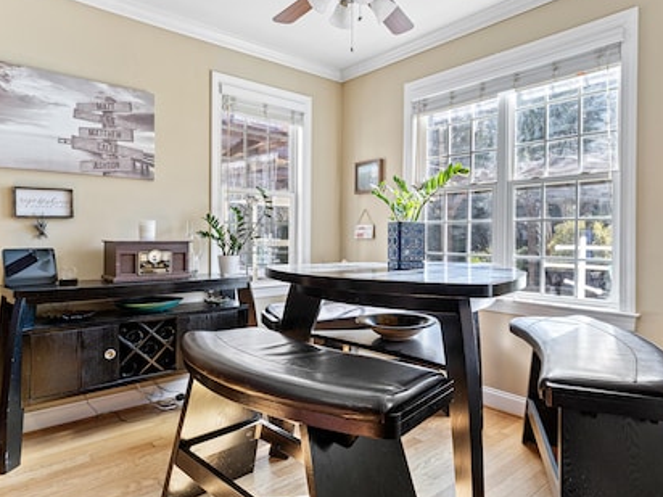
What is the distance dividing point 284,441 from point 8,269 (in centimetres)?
182

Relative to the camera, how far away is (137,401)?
3.08 m

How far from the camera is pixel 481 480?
1442mm

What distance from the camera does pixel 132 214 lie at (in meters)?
3.03

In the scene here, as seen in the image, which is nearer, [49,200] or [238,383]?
[238,383]

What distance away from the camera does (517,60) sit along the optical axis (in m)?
2.72

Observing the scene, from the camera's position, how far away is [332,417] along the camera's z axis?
1058 millimetres

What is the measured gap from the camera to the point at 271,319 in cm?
222

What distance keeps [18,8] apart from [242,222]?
1753 millimetres

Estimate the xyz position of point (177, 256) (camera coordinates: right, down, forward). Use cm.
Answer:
(-93, 5, 289)

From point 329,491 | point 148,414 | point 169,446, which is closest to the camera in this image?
point 329,491

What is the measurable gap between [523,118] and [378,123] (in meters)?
1.28

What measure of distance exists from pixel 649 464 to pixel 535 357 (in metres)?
0.94

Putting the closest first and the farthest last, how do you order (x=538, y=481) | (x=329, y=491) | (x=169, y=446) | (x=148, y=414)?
(x=329, y=491)
(x=538, y=481)
(x=169, y=446)
(x=148, y=414)

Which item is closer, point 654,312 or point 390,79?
point 654,312

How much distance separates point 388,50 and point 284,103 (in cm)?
94

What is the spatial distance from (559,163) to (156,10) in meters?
2.75

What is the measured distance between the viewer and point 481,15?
2.88 metres

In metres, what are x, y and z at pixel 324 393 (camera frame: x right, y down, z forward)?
(-0.01, 0.34, 1.07)

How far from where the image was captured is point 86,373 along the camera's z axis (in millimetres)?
2464

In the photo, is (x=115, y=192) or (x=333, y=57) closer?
(x=115, y=192)

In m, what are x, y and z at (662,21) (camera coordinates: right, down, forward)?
(1.66, -1.14, 2.10)

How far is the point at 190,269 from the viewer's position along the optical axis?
3.06 m
